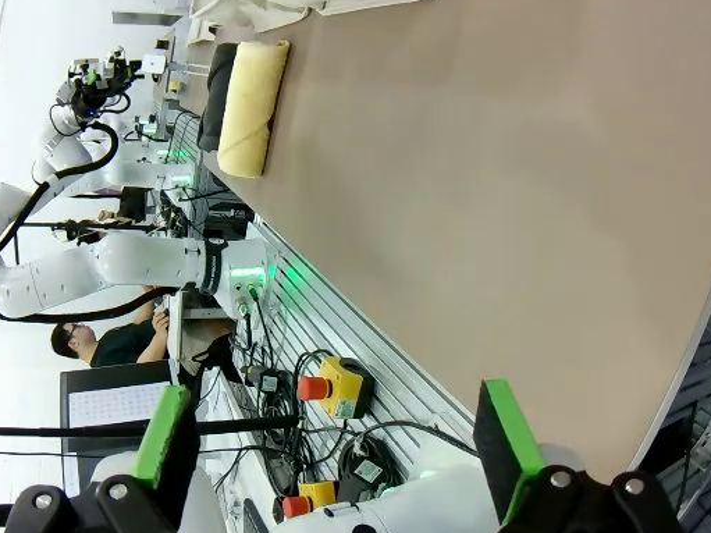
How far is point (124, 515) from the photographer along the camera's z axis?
8.5 cm

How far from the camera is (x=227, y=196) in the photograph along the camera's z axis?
2.211 metres

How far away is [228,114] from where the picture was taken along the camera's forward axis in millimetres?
742

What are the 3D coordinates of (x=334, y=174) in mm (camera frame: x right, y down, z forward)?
(-24, -106, 572)

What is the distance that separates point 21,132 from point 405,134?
5502 mm

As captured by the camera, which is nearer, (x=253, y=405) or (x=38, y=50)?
(x=253, y=405)

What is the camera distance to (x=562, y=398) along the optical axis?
29.3cm

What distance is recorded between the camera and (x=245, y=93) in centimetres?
72.1

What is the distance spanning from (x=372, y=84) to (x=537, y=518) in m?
0.487

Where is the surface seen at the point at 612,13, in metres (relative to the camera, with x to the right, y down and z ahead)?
(0.160, -0.157, 0.256)

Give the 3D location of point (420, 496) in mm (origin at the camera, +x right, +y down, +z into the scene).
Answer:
(73, 252, 512)

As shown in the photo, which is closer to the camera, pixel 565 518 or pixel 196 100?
pixel 565 518

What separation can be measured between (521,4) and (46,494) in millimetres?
389

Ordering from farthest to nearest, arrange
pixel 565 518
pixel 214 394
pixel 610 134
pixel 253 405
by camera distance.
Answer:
1. pixel 214 394
2. pixel 253 405
3. pixel 610 134
4. pixel 565 518

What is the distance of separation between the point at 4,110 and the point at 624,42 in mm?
5759

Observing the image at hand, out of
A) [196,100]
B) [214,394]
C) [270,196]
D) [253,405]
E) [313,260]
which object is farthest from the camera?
[196,100]

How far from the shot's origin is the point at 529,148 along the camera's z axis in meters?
0.324

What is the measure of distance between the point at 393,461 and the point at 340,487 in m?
0.101

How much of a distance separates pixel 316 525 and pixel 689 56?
487 mm

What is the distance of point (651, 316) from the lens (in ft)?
0.795

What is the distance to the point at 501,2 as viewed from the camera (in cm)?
34.0

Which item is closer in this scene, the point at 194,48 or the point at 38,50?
the point at 194,48

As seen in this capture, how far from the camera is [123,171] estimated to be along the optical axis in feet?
6.740
